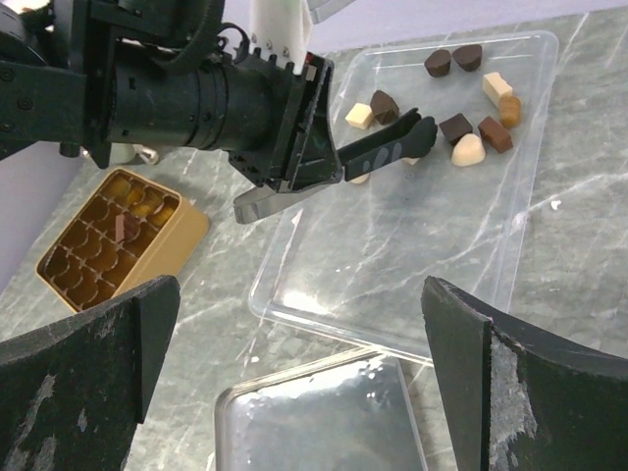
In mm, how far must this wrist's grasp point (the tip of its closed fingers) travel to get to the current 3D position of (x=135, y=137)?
155

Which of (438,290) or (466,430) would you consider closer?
(466,430)

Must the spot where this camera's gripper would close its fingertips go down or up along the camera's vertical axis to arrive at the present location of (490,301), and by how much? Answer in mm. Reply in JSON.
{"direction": "down", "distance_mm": 38}

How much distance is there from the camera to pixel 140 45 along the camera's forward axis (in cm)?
23.0

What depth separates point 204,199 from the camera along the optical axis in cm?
58.1

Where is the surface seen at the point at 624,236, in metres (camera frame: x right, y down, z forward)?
(0.249, 0.001, 0.338)

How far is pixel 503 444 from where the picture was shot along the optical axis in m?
0.09

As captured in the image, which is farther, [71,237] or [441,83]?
[71,237]

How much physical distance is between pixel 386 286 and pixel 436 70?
269 millimetres

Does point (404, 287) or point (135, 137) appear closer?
point (135, 137)

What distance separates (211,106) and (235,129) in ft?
0.08

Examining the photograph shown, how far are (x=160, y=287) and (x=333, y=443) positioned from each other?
0.913 feet

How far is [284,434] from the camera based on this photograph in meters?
0.38

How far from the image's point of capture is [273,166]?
0.30 m

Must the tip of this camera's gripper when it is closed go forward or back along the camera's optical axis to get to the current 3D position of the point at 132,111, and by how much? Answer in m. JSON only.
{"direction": "forward", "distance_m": 0.082}

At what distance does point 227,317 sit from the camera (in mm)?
467

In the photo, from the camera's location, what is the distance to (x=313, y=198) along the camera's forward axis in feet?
1.63

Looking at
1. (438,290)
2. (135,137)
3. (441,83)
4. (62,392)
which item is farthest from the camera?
(441,83)

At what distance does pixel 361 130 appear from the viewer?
1.702 ft

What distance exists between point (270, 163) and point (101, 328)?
0.697 feet

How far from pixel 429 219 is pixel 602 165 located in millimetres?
158

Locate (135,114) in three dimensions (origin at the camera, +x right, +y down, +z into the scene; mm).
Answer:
(-98, -67, 233)

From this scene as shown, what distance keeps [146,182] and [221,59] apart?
0.34 meters

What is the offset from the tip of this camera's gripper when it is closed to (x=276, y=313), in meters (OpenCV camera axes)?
(-0.034, 0.062, 0.291)

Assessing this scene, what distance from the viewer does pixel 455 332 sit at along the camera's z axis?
0.374ft

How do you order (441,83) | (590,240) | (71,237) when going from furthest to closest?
1. (71,237)
2. (441,83)
3. (590,240)

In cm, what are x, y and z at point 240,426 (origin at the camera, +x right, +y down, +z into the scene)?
(-6.8, 17.8, 39.6)
